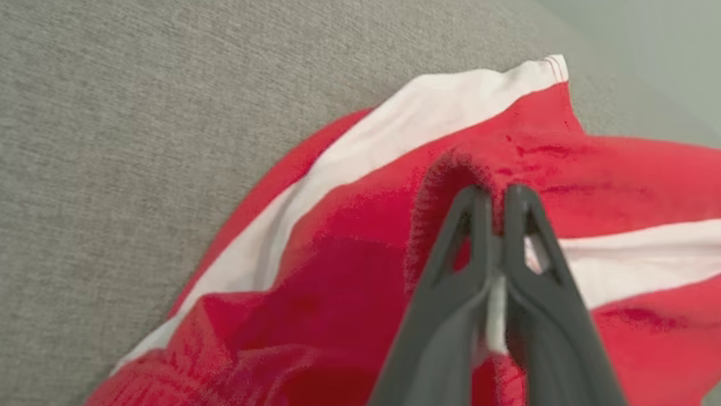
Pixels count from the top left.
camera to point (692, 57) distance pls

Around 808 millimetres

how about point (189, 338), is it farther than 100 millimetres from the camera
Write 1 for yes and 0 for no.

1

Depth to point (367, 135), please.

Around 214 millimetres

Which one is closer up, point (344, 25) or point (22, 29)?

Point (22, 29)

What is the distance between point (367, 135) and point (344, 25), measured point to point?

Around 58 millimetres

Distance, point (189, 338) to point (551, 33)?

Around 323 millimetres

